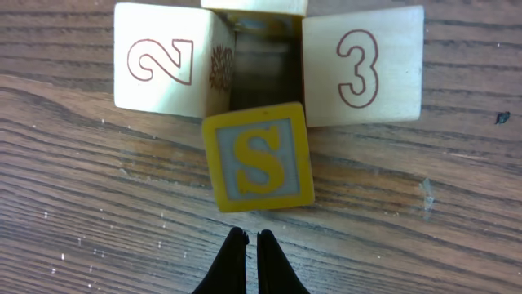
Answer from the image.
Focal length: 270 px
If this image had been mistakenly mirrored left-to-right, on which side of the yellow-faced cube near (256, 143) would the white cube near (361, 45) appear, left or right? left
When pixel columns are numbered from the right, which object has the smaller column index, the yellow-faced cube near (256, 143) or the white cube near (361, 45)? the white cube
